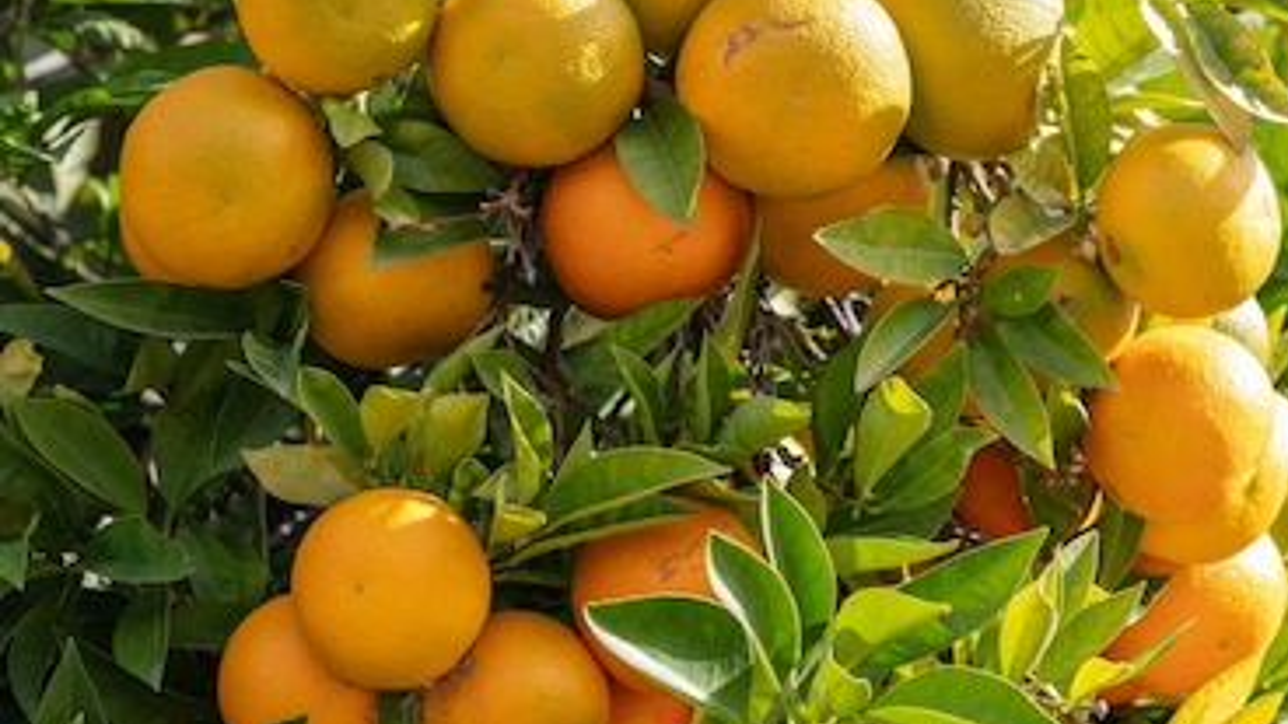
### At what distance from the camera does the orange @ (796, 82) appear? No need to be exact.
132 cm

